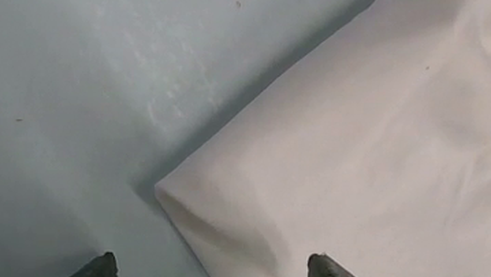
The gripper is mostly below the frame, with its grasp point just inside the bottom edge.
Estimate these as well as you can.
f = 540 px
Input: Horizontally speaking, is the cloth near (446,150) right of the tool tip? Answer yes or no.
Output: yes
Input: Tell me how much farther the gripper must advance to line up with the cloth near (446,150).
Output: roughly 66 millimeters
